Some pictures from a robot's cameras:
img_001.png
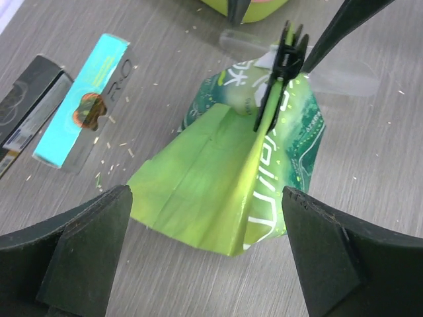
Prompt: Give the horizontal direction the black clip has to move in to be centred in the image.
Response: left

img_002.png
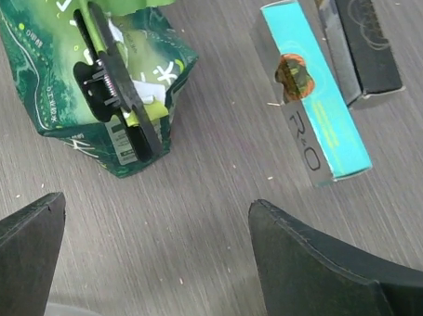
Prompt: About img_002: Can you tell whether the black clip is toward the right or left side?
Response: left

